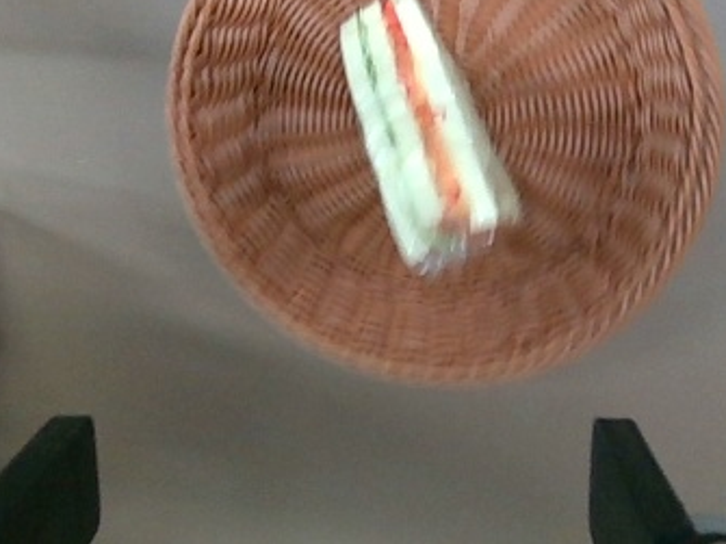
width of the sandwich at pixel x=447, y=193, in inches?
2.2 in
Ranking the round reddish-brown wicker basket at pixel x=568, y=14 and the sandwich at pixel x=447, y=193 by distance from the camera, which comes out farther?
the round reddish-brown wicker basket
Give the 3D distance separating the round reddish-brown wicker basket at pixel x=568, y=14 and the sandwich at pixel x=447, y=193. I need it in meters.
0.139 m
